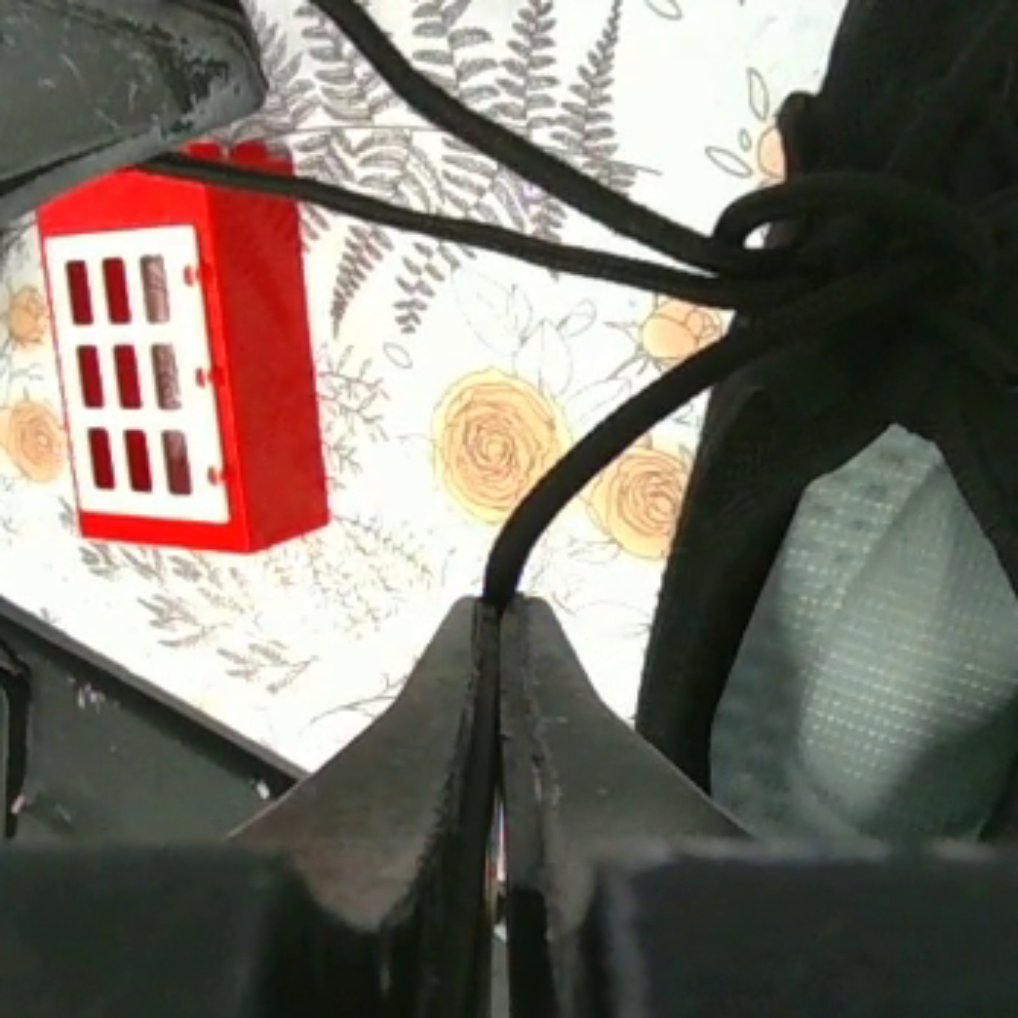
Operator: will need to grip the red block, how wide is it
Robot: about 7 cm
